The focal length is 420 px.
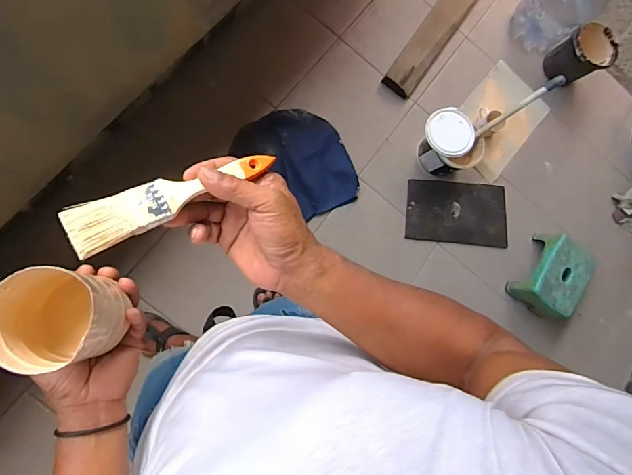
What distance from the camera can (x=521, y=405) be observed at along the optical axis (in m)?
0.271

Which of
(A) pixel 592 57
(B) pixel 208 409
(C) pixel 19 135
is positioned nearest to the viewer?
(B) pixel 208 409

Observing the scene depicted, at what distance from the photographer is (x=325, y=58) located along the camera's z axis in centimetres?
158.1

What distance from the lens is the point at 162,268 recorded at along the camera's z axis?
1.404m

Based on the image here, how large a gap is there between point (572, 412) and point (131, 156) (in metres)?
1.457

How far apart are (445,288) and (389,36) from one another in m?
1.007

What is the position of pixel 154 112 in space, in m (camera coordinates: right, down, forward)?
(-0.558, -0.437, 1.426)

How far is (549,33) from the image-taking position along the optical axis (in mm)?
1623

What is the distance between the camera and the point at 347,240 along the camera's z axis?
5.077ft

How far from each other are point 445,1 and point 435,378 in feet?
5.485

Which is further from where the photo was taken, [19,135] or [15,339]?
[19,135]

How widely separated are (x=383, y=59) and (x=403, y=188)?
1.676 ft

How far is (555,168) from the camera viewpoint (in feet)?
5.580

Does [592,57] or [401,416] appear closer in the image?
[401,416]

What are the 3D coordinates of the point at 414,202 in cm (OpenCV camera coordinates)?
(36.9, -13.9, 156.6)

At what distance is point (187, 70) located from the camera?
4.735ft

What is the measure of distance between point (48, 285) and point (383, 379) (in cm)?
35.5

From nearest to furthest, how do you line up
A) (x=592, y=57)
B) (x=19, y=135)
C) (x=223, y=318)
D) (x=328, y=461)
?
(x=328, y=461) → (x=223, y=318) → (x=19, y=135) → (x=592, y=57)

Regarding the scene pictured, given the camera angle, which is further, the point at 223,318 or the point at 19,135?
the point at 19,135

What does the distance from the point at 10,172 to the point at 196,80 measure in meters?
0.653

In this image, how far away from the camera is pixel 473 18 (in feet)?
5.452

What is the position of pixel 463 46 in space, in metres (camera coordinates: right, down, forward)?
(0.610, -0.795, 1.667)

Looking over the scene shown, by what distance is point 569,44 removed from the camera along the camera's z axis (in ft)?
5.283
